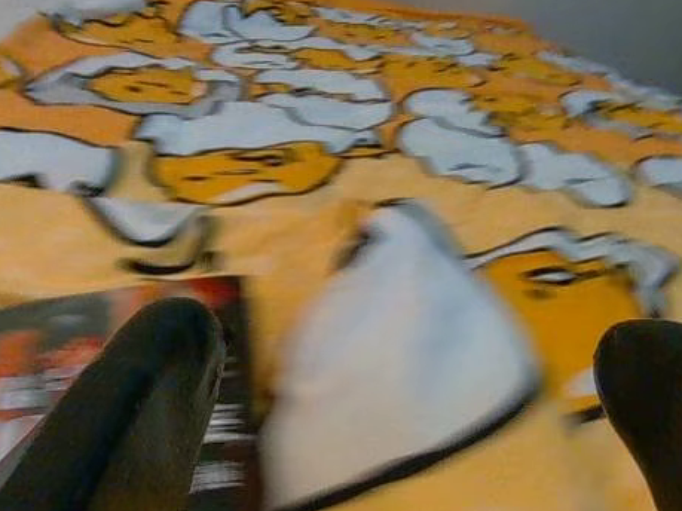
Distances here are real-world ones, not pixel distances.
<question>Could you work out the distance between pixel (501, 217) and pixel (355, 63)? Round it.</question>
<answer>roughly 0.43 meters</answer>
<question>Distance of pixel (228, 236) from the lens? Round it.</question>
<answer>roughly 0.29 meters</answer>
<question>Could you estimate how far the book located at (24, 382) is from the camera? Round it.</question>
<answer>roughly 0.21 meters</answer>
<question>Please give distance of the book located at (24, 382) from pixel (228, 236). Round it.</question>
<answer>roughly 0.11 meters</answer>
<question>Need depth of pixel (501, 217) from the camera. Round it.</question>
<answer>roughly 0.39 meters</answer>
<question>pixel (207, 149) further than 0.9 meters from cam</question>
<answer>nope</answer>
